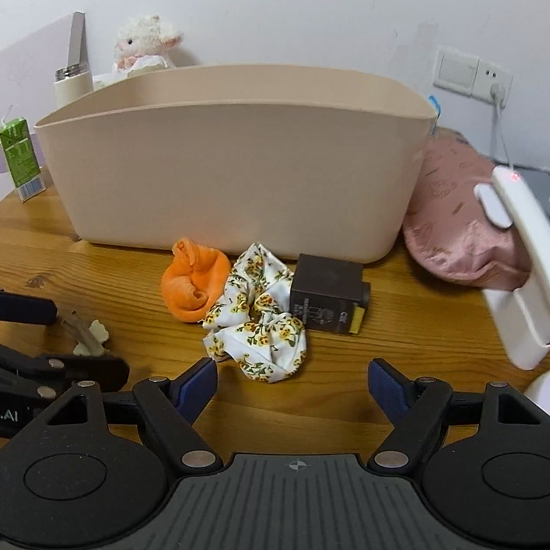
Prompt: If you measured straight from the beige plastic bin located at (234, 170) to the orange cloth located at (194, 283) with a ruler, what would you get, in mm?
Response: about 73 millimeters

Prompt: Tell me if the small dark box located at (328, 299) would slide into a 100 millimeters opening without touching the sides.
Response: yep

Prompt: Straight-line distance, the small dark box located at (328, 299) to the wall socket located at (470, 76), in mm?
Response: about 634 millimeters

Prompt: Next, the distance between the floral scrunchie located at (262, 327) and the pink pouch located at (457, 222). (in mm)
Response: about 150 millimeters

